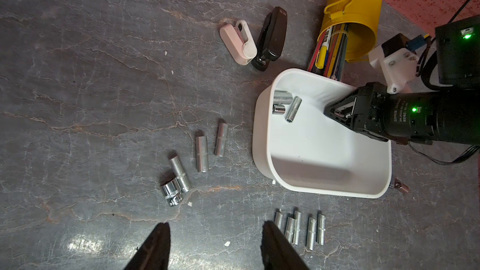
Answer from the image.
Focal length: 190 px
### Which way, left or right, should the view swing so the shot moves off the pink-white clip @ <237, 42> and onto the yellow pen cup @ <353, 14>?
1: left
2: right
2

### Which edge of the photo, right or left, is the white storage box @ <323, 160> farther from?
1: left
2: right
1

